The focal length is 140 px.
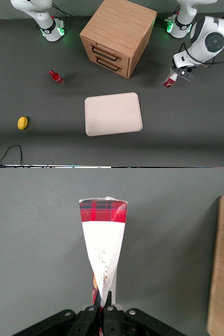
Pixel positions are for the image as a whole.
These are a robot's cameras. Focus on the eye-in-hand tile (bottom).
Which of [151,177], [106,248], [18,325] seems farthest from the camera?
[18,325]

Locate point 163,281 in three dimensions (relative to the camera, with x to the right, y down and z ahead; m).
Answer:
(0.127, 0.070, 0.339)

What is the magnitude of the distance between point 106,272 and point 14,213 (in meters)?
0.26

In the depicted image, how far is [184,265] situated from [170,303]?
0.364ft

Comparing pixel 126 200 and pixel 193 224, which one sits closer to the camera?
pixel 126 200

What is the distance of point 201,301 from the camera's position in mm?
364

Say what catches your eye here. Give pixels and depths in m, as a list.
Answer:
- red cookie box [103,252]: 0.125 m

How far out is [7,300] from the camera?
322 mm

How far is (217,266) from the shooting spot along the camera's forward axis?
308mm

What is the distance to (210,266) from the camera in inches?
13.24

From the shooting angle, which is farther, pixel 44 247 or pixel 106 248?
pixel 44 247

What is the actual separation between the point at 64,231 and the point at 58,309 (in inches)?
7.77

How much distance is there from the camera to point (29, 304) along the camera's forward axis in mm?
329

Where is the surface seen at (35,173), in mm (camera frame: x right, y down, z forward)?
(-146, -151, 254)

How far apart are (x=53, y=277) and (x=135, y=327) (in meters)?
0.26

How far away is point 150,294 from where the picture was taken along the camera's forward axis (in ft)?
1.14

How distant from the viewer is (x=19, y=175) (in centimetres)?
25.3

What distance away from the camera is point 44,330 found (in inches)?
3.52
